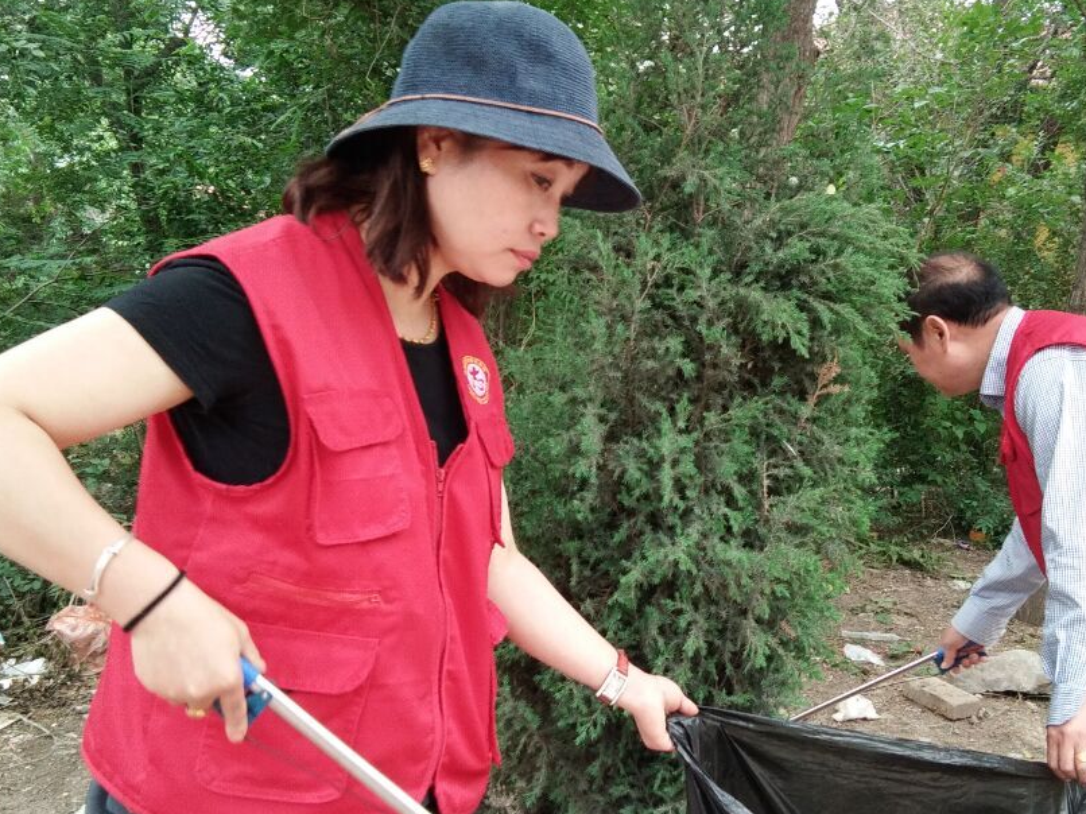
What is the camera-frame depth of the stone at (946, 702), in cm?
480.9
